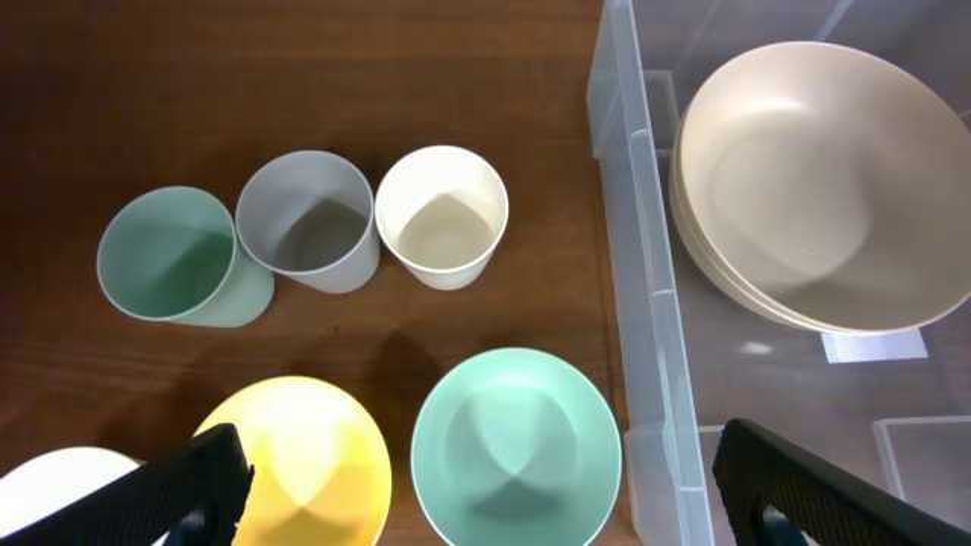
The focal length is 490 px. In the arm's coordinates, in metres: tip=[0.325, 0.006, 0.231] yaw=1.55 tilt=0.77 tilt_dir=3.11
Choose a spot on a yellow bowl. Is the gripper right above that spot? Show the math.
Yellow bowl: at (314, 448)
Where the gripper would land: (480, 438)
Gap right in the picture: about -0.108 m
Gap up in the picture: about -0.008 m
Picture right, in the arm's axes = (cos(yaw), sin(yaw)) = (cos(1.55), sin(1.55)) = (0.021, 1.000)
Picture up, in the arm's axes = (-sin(yaw), cos(yaw)) = (-1.000, 0.021)
Move = gap right * picture right + gap up * picture up = -0.108 * (0.021, 1.000) + (-0.008) * (-1.000, 0.021) = (0.006, -0.108) m
New position = tip + move = (0.325, 0.006) + (0.006, -0.108) = (0.331, -0.102) m
Distance to move = sqrt(0.006^2 + (-0.108)^2) = 0.108 m
Lined up (within 0.02 m)? 0.108 >= 0.02, so no
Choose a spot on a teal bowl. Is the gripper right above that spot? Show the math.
Teal bowl: at (518, 439)
Where the gripper would land: (480, 438)
Gap right in the picture: about 0.025 m
Gap up in the picture: about 0.000 m
Picture right, in the arm's axes = (cos(yaw), sin(yaw)) = (cos(1.55), sin(1.55)) = (0.021, 1.000)
Picture up, in the arm's axes = (-sin(yaw), cos(yaw)) = (-1.000, 0.021)
Move = gap right * picture right + gap up * picture up = 0.025 * (0.021, 1.000) + 0.000 * (-1.000, 0.021) = (0.001, 0.025) m
New position = tip + move = (0.325, 0.006) + (0.001, 0.025) = (0.326, 0.031) m
Distance to move = sqrt(0.001^2 + 0.025^2) = 0.025 m
Lined up (within 0.02 m)? 0.025 >= 0.02, so no
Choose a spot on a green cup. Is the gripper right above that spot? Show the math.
Green cup: at (179, 275)
Where the gripper would land: (480, 438)
Gap right in the picture: about -0.201 m
Gap up in the picture: about 0.100 m
Picture right, in the arm's axes = (cos(yaw), sin(yaw)) = (cos(1.55), sin(1.55)) = (0.021, 1.000)
Picture up, in the arm's axes = (-sin(yaw), cos(yaw)) = (-1.000, 0.021)
Move = gap right * picture right + gap up * picture up = -0.201 * (0.021, 1.000) + 0.100 * (-1.000, 0.021) = (-0.104, -0.199) m
New position = tip + move = (0.325, 0.006) + (-0.104, -0.199) = (0.221, -0.193) m
Distance to move = sqrt((-0.104)^2 + (-0.199)^2) = 0.225 m
Lined up (within 0.02 m)? 0.225 >= 0.02, so no
